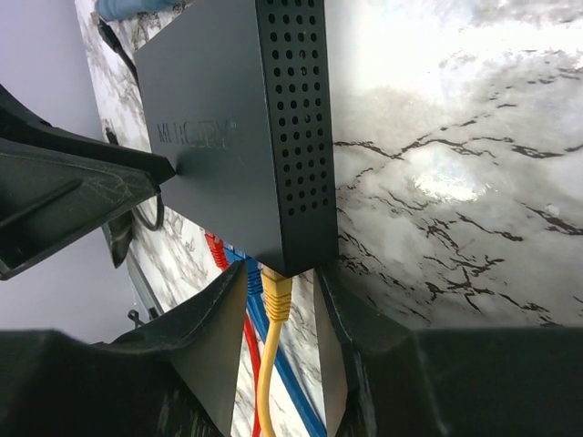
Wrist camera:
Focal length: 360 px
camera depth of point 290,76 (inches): 4
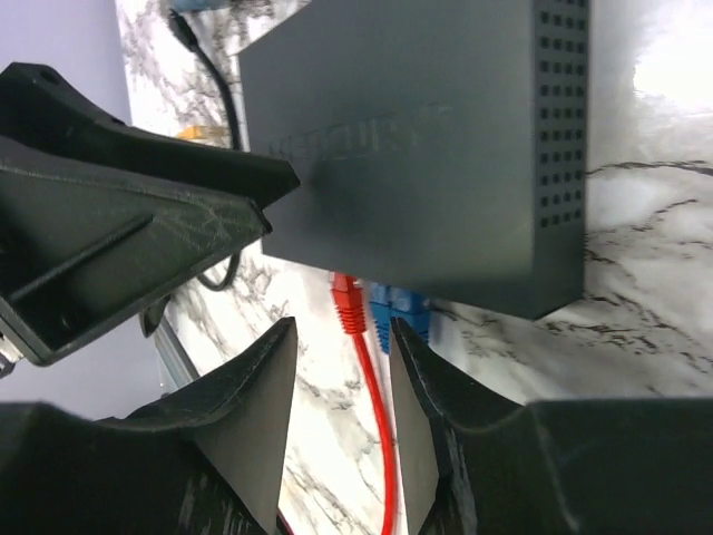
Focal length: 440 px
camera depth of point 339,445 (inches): 10
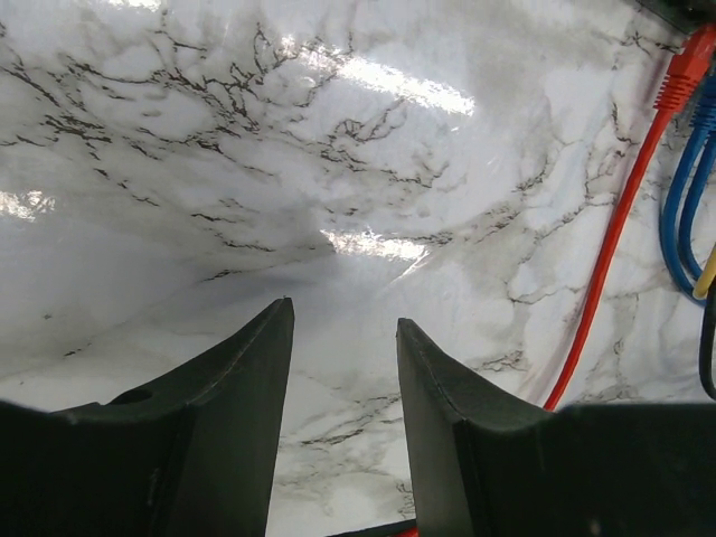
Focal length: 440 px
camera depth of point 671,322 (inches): 12
